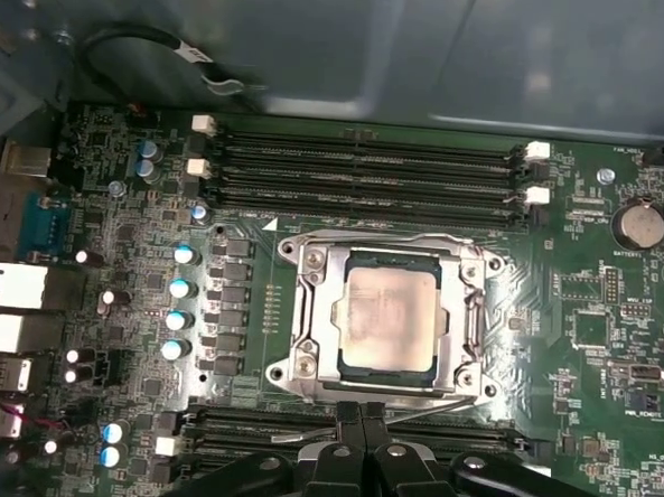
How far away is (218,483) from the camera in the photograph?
0.320ft

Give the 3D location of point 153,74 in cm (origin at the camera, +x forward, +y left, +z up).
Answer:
(18.5, 7.4, 7.3)

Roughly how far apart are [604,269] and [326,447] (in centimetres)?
16.0

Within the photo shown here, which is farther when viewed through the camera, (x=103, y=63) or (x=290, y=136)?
(x=290, y=136)

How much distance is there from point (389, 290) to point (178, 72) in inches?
4.99

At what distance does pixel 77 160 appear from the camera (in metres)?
0.21

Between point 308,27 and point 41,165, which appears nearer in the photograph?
point 308,27

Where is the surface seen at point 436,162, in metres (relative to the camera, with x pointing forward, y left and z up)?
(0.207, -0.049, 0.040)

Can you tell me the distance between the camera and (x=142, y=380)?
0.19 metres

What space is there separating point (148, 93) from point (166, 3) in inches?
2.41

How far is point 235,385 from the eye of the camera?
0.632ft

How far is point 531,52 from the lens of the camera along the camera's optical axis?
15.1cm

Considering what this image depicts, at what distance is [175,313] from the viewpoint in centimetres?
18.8

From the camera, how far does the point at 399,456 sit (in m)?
0.11

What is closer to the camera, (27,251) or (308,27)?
(308,27)

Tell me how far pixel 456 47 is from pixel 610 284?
0.13 m

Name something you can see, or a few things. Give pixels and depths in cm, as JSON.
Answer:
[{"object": "green motherboard", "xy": [605, 315], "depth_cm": 19.9}]

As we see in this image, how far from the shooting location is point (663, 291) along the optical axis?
0.20m
